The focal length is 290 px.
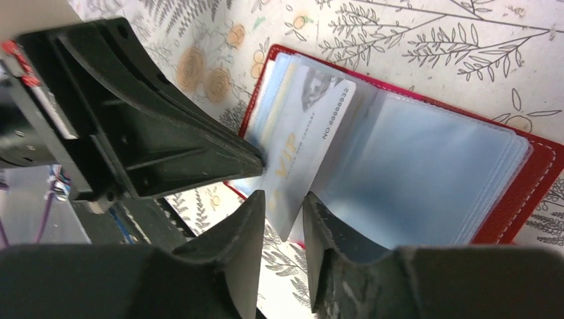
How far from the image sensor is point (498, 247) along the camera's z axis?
0.03m

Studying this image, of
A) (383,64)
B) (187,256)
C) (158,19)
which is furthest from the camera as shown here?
(158,19)

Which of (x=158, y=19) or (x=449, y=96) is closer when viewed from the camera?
(x=449, y=96)

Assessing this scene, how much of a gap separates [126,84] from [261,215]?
99mm

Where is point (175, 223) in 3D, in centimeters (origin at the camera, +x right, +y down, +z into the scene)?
(-9.6, 5.3, 25.2)

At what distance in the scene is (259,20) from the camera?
7.99 inches

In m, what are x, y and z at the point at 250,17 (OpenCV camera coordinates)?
(-0.025, -0.106, 0.208)

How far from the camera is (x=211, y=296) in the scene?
5.4cm

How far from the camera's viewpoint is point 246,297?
0.285 feet

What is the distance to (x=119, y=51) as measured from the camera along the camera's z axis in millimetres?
157

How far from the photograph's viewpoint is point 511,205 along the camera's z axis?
0.380 ft

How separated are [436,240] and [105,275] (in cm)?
13.3

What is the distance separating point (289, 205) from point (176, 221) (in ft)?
0.44

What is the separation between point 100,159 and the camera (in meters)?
0.17

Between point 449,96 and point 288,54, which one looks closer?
point 449,96

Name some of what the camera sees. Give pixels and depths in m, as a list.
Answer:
- pale VIP card [302,143]: 0.159 m

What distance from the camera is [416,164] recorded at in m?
0.13

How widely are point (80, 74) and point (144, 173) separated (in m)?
0.06
